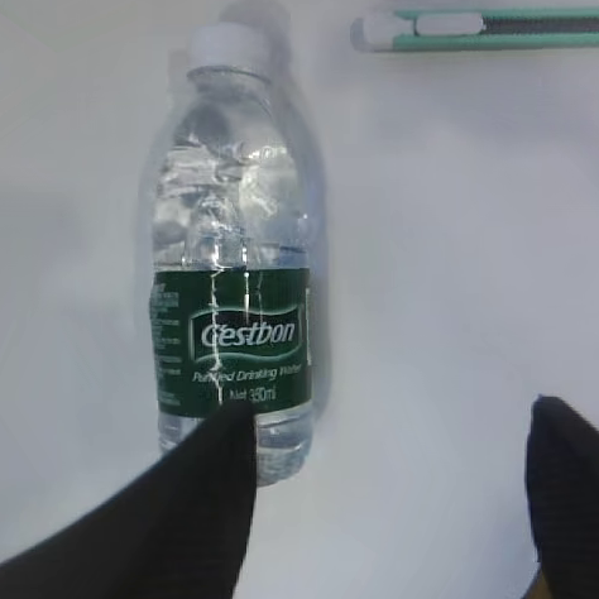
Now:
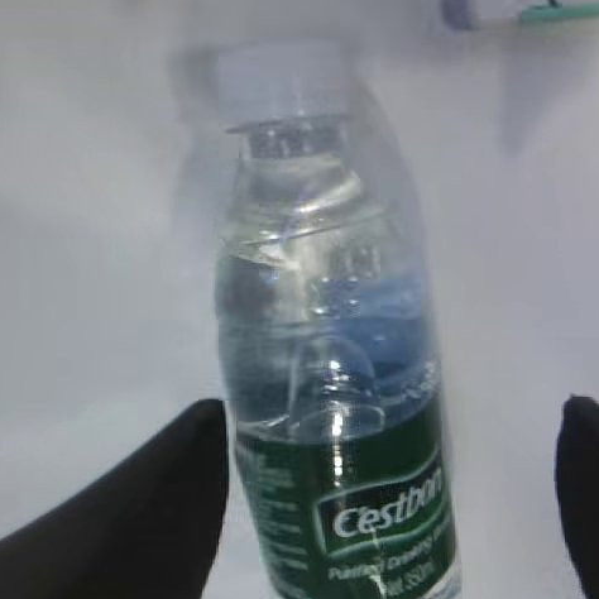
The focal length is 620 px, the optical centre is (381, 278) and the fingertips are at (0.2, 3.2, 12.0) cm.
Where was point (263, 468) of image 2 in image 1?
[162, 293]
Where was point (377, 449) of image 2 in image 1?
[241, 281]
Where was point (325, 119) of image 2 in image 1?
[251, 73]
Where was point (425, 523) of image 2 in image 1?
[273, 357]
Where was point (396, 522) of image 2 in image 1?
[247, 344]
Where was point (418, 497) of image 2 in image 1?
[269, 332]
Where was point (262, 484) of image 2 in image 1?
[160, 307]
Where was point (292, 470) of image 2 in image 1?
[180, 293]
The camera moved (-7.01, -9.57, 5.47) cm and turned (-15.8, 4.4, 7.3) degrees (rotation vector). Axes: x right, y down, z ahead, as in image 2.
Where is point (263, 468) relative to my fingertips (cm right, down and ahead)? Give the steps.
Same point in image 1: (162, 293)
Lens distortion: small
Corrected for the turn = (162, 293) rotated by (15.8, -4.4, -7.3) degrees = (93, 150)
Shift in y = 150 - 468 = -318 px
Pixels from centre = 150 - 278 = -128 px
Depth = (focal length * move down - pixels from centre * move ahead) / shift = (620 * (-9.57) - (-128) * 5.47) / (-318) = (-5933.4 - (-700.16)) / (-318) = -5233.24 / (-318) = 16.5 cm
Right of the camera = (x - centre x) * depth / focal length = (263 - 381) * 16.5 / 620 = -3.1 cm
Down from the camera = (y - centre y) * depth / focal length = (468 - 278) * 16.5 / 620 = 5.1 cm
From the fingertips = (right, down, depth) - fingertips = (-3.1, 5.1, 16.5) - (0.2, 3.2, 12.0) = (-3.3, 1.9, 4.5) cm
Between the fingers? no
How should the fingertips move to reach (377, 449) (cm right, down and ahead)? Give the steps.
Same point in image 1: (241, 281)
Lens distortion: small
Corrected for the turn = (241, 281) rotated by (15.8, -4.4, -7.3) degrees = (174, 127)
Shift in y = 127 - 449 = -322 px
Pixels from centre = 127 - 278 = -151 px
Depth = (focal length * move down - pixels from centre * move ahead) / shift = (620 * (-9.57) - (-151) * 5.47) / (-322) = (-5933.4 - (-825.97)) / (-322) = -5107.43 / (-322) = 15.9 cm
Right of the camera = (x - centre x) * depth / focal length = (377 - 381) * 15.9 / 620 = -0.1 cm
Down from the camera = (y - centre y) * depth / focal length = (449 - 278) * 15.9 / 620 = 4.4 cm
From the fingertips = (right, down, depth) - fingertips = (-0.1, 4.4, 15.9) - (0.2, 3.2, 12.0) = (-0.3, 1.2, 3.9) cm
Between the fingers? no
